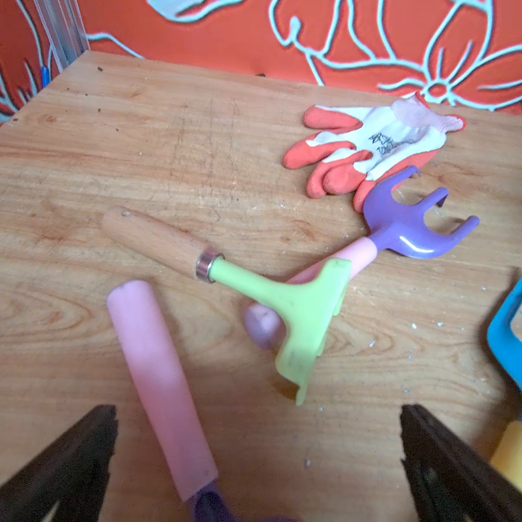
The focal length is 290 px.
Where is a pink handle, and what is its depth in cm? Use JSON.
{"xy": [141, 329], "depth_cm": 15.1}
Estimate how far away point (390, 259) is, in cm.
22.2
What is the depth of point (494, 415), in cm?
16.3
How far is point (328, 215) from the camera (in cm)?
24.4
